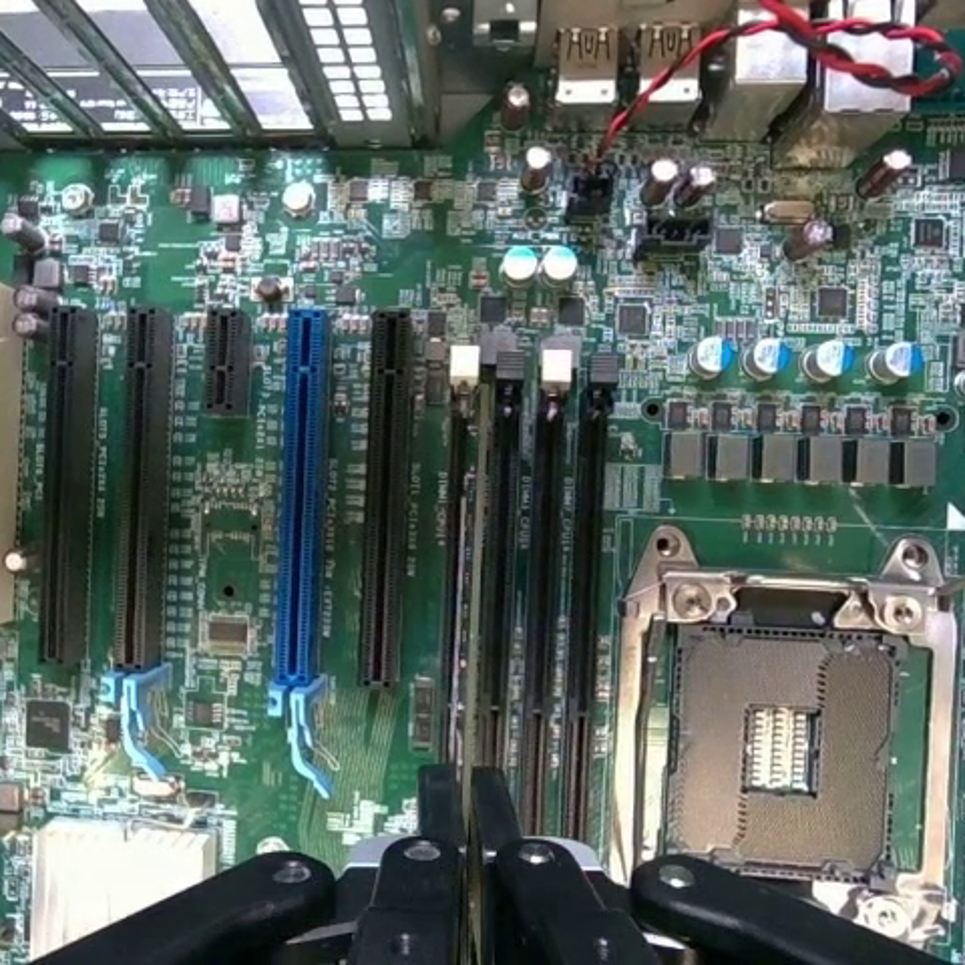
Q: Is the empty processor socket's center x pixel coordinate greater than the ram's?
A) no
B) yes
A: B
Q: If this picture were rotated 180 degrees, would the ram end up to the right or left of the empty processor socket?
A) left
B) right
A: B
